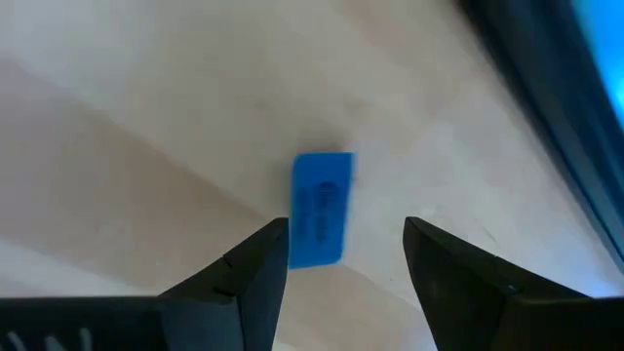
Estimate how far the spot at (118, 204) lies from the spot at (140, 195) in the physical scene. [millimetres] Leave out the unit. 7
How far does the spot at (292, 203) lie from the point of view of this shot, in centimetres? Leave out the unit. 11.3
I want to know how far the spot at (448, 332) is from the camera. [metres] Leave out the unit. 0.073
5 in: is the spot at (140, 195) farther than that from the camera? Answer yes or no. no
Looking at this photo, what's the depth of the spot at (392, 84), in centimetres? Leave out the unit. 11.1
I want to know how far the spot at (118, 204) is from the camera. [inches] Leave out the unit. 3.8
